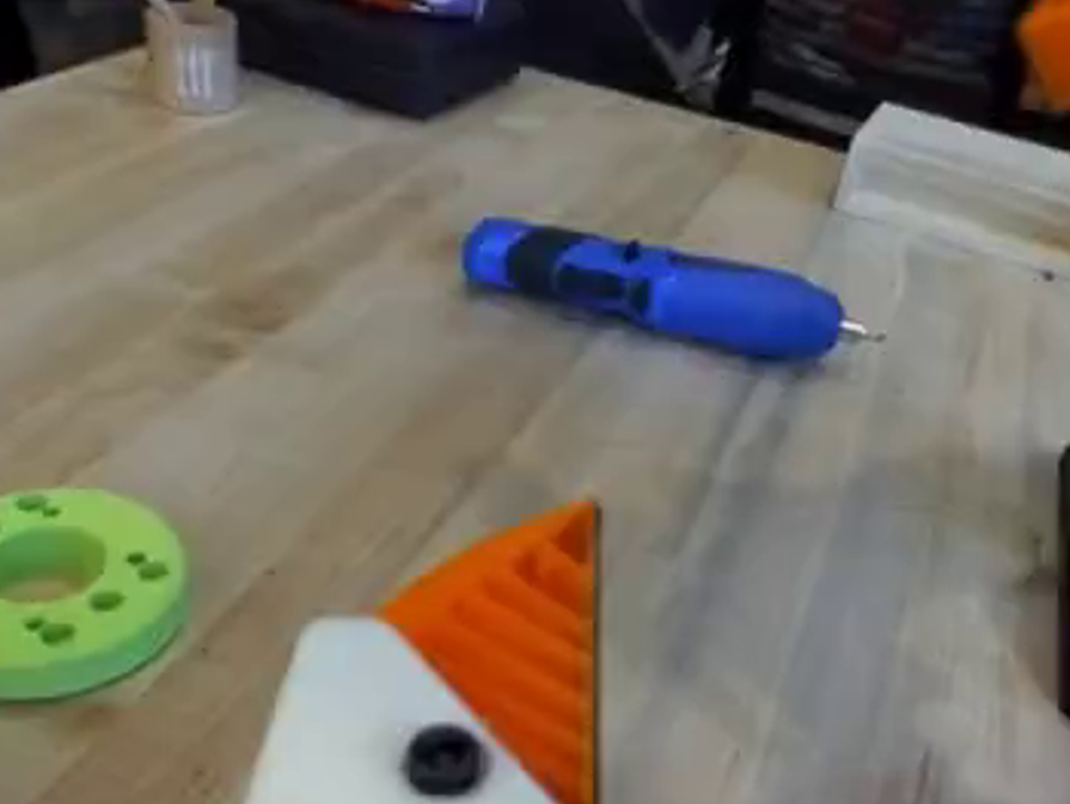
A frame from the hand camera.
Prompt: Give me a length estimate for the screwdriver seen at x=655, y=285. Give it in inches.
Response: 9.5 inches.

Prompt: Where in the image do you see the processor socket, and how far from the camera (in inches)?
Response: No processor socket in this image.

